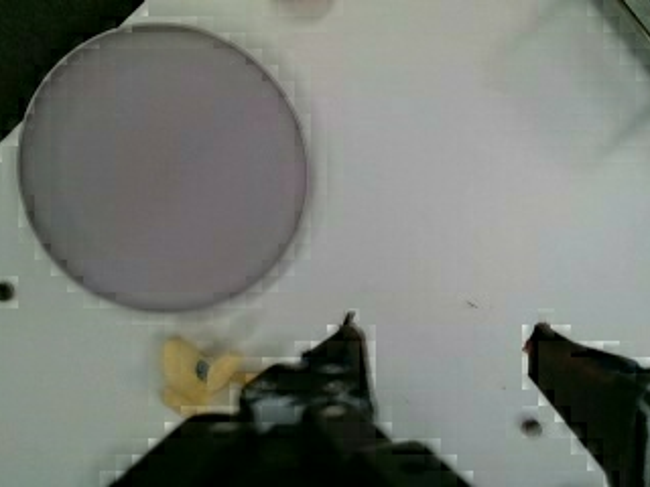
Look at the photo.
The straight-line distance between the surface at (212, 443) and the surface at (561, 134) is 53 centimeters.
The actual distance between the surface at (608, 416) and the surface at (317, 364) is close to 7 centimeters.
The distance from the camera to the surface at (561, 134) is 56 centimeters.
